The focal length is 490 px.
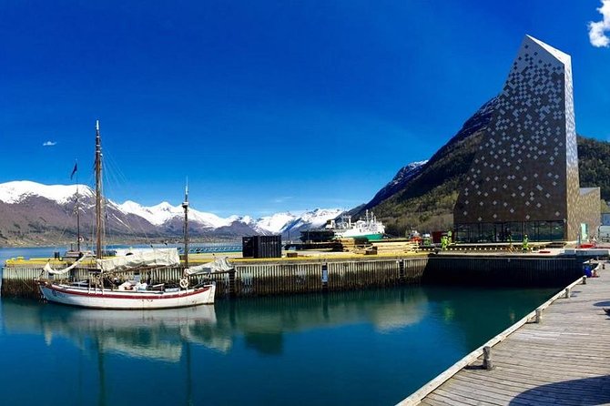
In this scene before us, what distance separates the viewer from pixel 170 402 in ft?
65.3

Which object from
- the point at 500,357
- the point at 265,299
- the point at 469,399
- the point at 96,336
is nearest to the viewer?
the point at 469,399

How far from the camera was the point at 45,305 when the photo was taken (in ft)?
154

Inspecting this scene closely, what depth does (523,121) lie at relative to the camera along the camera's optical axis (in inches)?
3115

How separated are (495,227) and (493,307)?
42063 mm

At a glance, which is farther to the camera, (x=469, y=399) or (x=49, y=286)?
(x=49, y=286)

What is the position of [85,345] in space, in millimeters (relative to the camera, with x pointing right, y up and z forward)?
(-14144, -9166, 31562)

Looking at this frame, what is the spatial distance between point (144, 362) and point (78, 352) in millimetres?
5646

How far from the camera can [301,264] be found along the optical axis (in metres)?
49.5

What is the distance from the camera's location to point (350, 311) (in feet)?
134

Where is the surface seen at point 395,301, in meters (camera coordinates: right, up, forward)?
(8.40, -9.15, 45.47)

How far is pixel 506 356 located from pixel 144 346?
22.8 meters

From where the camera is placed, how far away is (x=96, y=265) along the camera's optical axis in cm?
4856

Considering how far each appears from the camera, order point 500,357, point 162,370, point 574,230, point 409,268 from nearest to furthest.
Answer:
point 500,357
point 162,370
point 409,268
point 574,230

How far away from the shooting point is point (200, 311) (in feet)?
138

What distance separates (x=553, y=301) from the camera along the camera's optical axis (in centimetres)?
2661

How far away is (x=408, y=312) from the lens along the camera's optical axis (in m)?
39.8

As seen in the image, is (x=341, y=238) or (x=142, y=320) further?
(x=341, y=238)

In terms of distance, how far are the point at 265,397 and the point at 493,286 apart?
128ft

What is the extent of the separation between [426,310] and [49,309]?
111 ft

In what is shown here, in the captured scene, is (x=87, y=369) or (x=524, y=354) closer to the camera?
(x=524, y=354)

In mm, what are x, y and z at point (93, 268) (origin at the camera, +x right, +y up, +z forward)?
(-20412, -6365, 47312)

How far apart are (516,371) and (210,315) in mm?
30182
